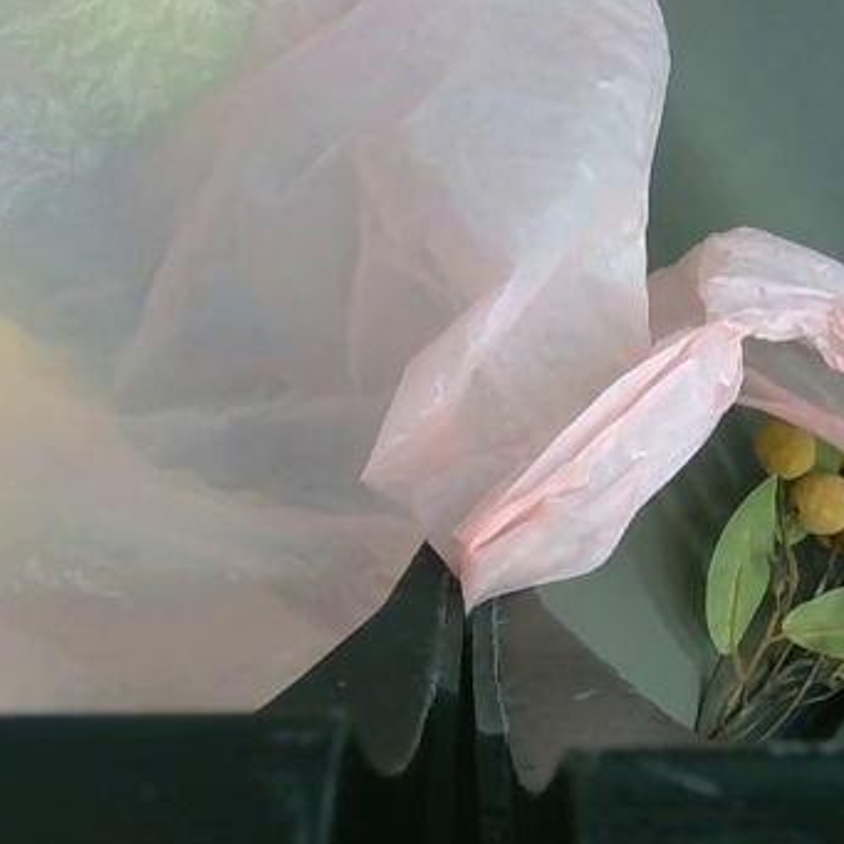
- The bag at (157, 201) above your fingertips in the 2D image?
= yep
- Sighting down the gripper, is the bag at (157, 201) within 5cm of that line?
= nope
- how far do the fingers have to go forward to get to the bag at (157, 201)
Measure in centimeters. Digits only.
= 14.8
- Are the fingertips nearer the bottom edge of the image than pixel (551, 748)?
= nope
